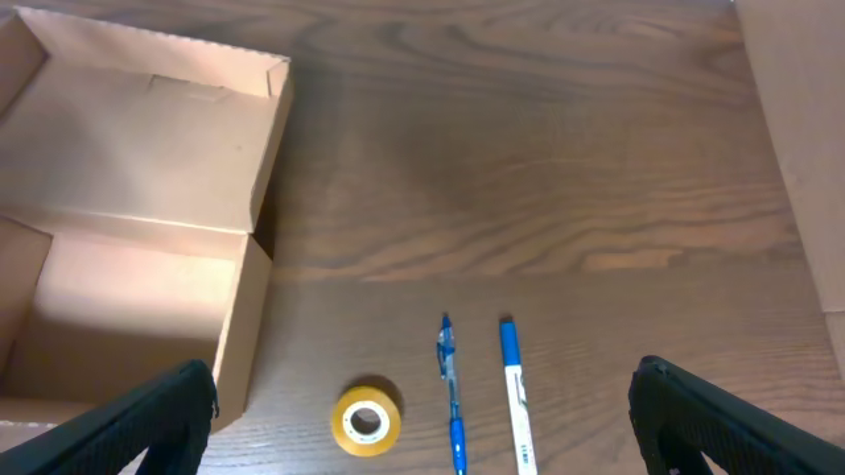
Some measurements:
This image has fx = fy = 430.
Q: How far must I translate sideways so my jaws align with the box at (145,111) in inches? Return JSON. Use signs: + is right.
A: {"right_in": -8.4}
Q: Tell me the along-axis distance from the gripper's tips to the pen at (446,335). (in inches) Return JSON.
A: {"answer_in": 9.8}
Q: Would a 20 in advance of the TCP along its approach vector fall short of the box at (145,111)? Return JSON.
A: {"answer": false}
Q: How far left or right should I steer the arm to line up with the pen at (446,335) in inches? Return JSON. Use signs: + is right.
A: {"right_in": 0.9}
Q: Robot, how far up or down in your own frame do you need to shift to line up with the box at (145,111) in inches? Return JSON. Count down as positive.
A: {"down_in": -0.9}
